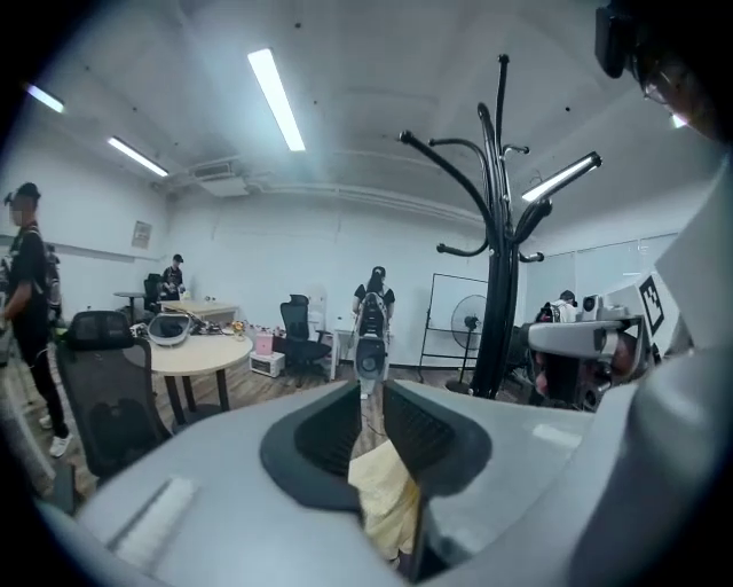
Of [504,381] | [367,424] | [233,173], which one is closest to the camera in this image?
[367,424]

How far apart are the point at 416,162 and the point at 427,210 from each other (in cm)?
80.8

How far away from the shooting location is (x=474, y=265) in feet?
9.47

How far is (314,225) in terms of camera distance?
270.2 cm

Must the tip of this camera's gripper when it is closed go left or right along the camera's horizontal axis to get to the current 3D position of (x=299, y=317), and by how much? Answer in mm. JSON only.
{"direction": "left", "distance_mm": 972}

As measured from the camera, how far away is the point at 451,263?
2860 millimetres

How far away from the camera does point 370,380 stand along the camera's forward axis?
73.97 inches

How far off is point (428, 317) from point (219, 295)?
3658 mm

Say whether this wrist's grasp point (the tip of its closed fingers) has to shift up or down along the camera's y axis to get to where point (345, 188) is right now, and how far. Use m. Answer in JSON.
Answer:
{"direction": "up", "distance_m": 1.582}

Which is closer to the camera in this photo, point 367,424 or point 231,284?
point 367,424

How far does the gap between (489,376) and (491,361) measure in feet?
0.09

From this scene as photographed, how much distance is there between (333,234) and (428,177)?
1.90 m

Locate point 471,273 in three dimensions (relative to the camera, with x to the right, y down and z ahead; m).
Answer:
(1.885, -0.434, 2.887)

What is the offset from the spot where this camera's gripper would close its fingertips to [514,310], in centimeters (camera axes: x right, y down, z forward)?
(23.6, -3.2, 12.7)

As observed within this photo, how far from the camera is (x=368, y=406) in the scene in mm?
1709

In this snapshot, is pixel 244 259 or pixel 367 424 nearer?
pixel 367 424

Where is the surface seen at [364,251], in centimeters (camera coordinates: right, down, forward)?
(-6.3, -74.3, 276.6)

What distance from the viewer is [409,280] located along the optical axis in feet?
9.24

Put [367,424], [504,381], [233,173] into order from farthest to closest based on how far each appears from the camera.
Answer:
[504,381], [233,173], [367,424]

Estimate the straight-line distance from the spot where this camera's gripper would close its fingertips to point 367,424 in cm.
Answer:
174.0

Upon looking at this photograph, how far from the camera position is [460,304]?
2299 millimetres

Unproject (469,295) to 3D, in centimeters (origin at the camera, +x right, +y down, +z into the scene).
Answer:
(162.7, -2.9, 257.2)

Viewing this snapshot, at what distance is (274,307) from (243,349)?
1718 mm

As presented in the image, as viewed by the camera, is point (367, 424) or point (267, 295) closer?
point (367, 424)

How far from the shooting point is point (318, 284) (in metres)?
2.71

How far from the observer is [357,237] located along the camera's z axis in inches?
108.54

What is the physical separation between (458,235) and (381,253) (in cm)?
148.7
